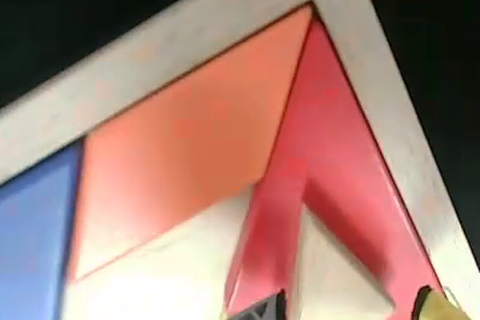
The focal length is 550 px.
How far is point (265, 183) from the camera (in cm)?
12.5
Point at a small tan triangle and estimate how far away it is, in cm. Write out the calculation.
Position in the image: (341, 303)
Opposite edges: (292, 296), (393, 309)
Apparent size = √((393 - 292)² + (309 - 296)²) = 102 px
Actual size ≈ 2.7 cm
Distance from the camera = focal length × actual size / apparent size = 550 × 2.7 / 102 = 14.6 cm
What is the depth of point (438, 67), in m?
0.123
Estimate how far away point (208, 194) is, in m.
0.125
